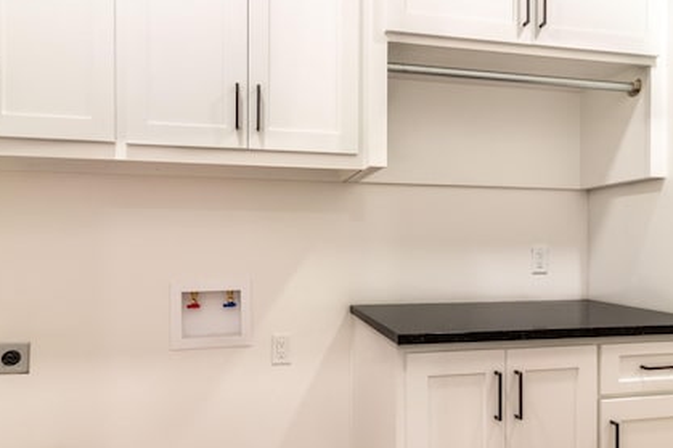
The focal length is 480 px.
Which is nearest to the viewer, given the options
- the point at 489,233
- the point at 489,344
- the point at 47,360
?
the point at 489,344

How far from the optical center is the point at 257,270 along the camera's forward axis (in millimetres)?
1898

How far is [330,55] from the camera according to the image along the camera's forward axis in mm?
1580

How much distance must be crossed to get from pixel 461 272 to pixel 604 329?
68 centimetres

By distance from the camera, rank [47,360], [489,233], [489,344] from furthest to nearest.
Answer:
[489,233] → [47,360] → [489,344]

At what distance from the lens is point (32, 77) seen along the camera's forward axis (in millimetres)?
1421

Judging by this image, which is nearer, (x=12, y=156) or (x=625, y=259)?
(x=12, y=156)

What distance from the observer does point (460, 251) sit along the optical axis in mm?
2036

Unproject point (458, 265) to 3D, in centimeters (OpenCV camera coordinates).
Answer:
(53, 18, 203)

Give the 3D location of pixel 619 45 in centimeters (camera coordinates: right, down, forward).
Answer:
(102, -63, 173)

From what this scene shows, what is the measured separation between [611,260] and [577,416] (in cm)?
83

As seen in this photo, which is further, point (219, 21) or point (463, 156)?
point (463, 156)

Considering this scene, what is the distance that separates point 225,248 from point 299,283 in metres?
0.32

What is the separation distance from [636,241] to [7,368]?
2430 mm

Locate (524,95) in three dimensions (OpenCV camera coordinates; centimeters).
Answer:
(82, -56, 210)

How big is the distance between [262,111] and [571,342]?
3.91 ft

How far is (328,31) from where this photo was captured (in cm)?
158

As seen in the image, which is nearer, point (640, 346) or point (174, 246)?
point (640, 346)

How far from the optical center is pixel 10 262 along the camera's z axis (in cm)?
174

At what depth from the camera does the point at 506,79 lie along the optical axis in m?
1.77

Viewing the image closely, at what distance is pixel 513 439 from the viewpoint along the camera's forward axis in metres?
1.38

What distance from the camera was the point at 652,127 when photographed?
1.75m

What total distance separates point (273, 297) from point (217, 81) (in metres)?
0.84
